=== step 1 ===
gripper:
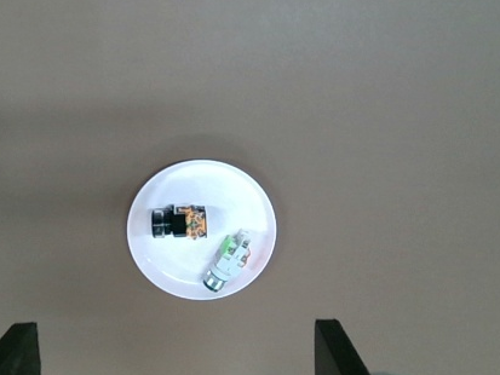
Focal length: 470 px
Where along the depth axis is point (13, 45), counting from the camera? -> 51.1 cm
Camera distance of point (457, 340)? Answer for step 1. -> 68.2 cm
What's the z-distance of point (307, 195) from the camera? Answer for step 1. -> 60.1 cm
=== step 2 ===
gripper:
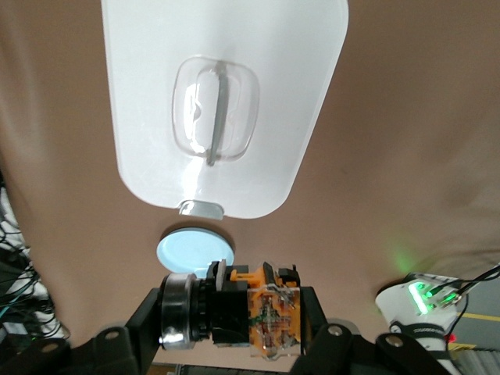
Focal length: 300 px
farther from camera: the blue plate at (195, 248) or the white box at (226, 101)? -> the blue plate
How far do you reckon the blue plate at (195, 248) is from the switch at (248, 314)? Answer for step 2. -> 61.9 cm
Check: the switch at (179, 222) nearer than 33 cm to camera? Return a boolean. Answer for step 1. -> false
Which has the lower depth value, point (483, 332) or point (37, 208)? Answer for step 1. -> point (37, 208)
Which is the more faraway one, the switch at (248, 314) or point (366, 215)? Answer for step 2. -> point (366, 215)
